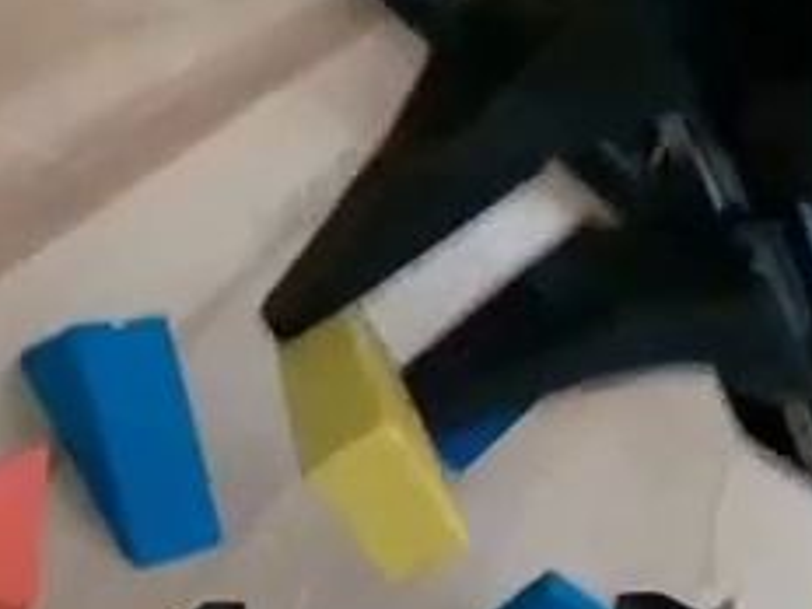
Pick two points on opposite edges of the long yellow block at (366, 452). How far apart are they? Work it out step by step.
Actual size ≈ 4.2 cm
Opposite edges: (308, 335), (425, 570)
Size in pixels = sqrt((425 - 308)^2 + (570 - 335)^2) = 263 px
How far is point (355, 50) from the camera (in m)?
0.498
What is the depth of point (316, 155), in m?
0.429
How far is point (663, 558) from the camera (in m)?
0.404
